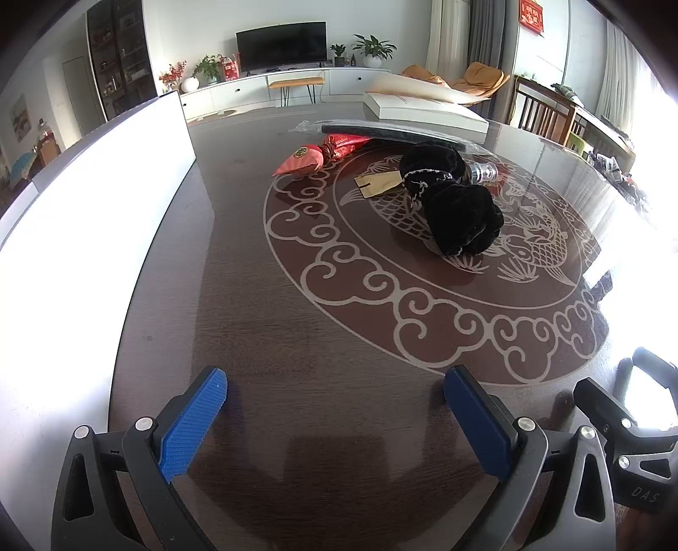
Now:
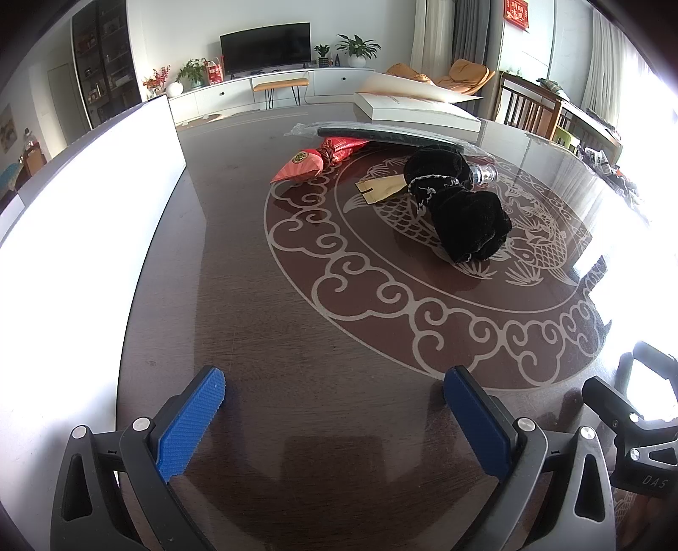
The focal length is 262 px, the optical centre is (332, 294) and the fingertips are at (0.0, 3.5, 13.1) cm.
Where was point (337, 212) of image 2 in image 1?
[333, 205]
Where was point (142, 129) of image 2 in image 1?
[153, 123]
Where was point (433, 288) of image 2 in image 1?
[420, 279]
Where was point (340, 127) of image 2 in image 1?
[343, 125]
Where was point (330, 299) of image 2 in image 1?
[317, 285]
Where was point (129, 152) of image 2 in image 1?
[138, 144]
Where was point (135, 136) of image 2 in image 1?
[145, 130]
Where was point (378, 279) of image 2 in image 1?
[366, 267]
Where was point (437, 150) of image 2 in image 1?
[432, 145]
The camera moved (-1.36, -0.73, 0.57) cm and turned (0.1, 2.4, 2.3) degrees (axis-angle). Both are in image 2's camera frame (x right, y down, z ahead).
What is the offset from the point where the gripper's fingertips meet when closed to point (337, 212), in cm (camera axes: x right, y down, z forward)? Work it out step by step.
Match in image 1: (333, 205)
Lens distortion: small
Without the rotation = (333, 205) rotated by (-0.1, -2.4, -2.3) degrees = (318, 206)
Shift in x = 318 - 337 = -19 px
Pixels from centre = 318 - 332 = -14 px
Depth = (focal length * move right - pixels from centre * move ahead) / shift = (262 * (-1.36) - (-14) * 0.57) / (-19) = (-356.32 - (-7.98)) / (-19) = -348.34 / (-19) = 18.3 cm
Right of the camera ~ 0.4 cm
Down from the camera ~ -5.9 cm
From the fingertips = (right, down, depth) - fingertips = (0.4, -5.9, 18.3) - (0.0, 3.5, 13.1) = (0.4, -9.4, 5.2) cm
Between the fingers? no
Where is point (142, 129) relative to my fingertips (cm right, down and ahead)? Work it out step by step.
Match in image 1: (153, 123)
Lens distortion: too large to triangulate
Estimated depth ~ 15.0 cm
Right of the camera ~ -16.8 cm
Down from the camera ~ -14.5 cm
From the fingertips = (right, down, depth) - fingertips = (-16.8, -14.5, 15.0) - (0.0, 3.5, 13.1) = (-16.8, -18.0, 1.9) cm
Between the fingers? no
